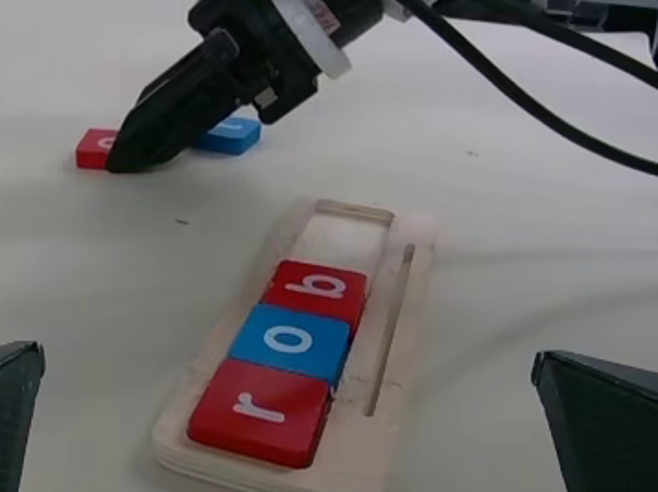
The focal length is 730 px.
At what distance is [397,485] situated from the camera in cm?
19.5

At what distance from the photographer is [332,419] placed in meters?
0.205

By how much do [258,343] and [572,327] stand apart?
0.124 metres

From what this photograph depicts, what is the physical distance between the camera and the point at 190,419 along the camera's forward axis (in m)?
0.192

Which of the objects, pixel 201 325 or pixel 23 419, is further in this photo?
pixel 201 325

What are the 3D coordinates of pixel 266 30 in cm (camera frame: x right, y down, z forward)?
(-2.7, -9.0, 31.7)

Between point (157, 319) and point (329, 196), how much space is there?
5.13 inches

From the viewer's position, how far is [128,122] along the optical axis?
0.350 metres

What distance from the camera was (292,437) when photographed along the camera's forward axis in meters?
0.190

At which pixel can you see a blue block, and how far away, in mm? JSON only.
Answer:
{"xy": [231, 133], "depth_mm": 387}

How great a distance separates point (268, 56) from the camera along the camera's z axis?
325 mm

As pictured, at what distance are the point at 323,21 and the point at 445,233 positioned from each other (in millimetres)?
105

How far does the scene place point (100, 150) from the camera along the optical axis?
0.356 m

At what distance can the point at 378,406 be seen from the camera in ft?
0.704

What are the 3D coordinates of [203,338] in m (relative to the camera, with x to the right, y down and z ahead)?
(-0.043, 0.032, 0.245)

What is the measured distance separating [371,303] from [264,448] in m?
0.091

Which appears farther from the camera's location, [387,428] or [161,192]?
[161,192]

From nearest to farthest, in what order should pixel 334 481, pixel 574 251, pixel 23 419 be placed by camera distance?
pixel 23 419, pixel 334 481, pixel 574 251
